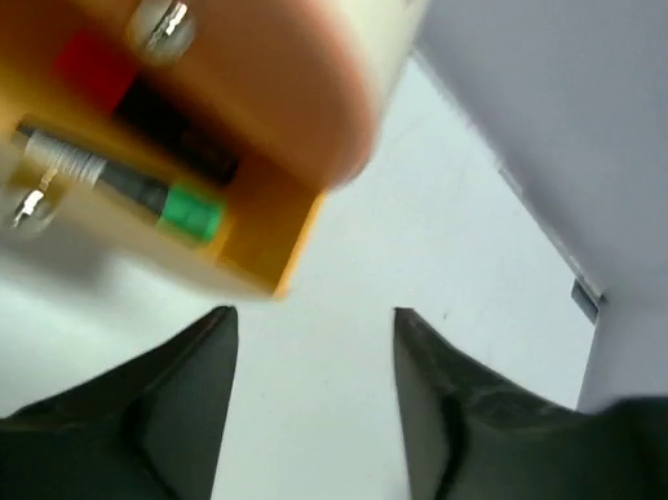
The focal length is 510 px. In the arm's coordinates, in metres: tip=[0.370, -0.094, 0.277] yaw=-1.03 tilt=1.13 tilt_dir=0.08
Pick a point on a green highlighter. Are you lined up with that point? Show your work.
Green highlighter: pixel (195, 213)
Where the gripper would land if it went straight down: (59, 302)
Gap right in the image ≈ 0.035 m
Gap up in the image ≈ 0.049 m
Image right, in the arm's axes = (cos(yaw), sin(yaw)) = (cos(-1.03), sin(-1.03)) = (0.515, -0.857)
Image up, in the arm's axes = (-sin(yaw), cos(yaw)) = (0.857, 0.515)
Move = gap right × image right + gap up × image up = 0.035 × (0.515, -0.857) + 0.049 × (0.857, 0.515) = (0.060, -0.005) m
New position = tip + move = (0.370, -0.094) + (0.060, -0.005) = (0.430, -0.099) m
Length of the move = √(0.060² + (-0.005)²) = 0.060 m
Lined up (within 0.02 m)? 0.060 ≥ 0.02, so no
